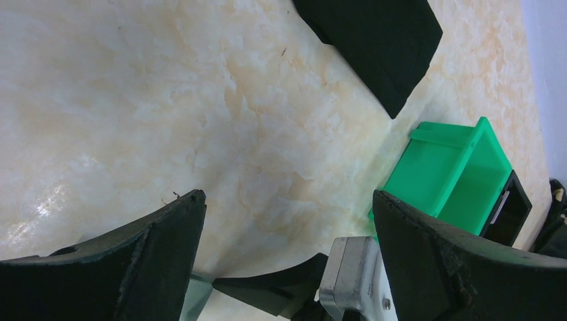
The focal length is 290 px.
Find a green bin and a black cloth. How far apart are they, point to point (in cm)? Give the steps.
Green bin: pixel (447, 178), depth ≈ 30.5 cm
Black cloth: pixel (384, 33), depth ≈ 30.2 cm
Offset across the image ≈ 16.8 cm
Depth offset = 30.5 - 30.2 = 0.3 cm
Straight-line distance = √(offset across the image² + depth offset²) = √(16.8² + 0.3²) = 16.8 cm
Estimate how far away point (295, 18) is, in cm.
25.9
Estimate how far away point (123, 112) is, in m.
0.207
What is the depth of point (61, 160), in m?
0.194
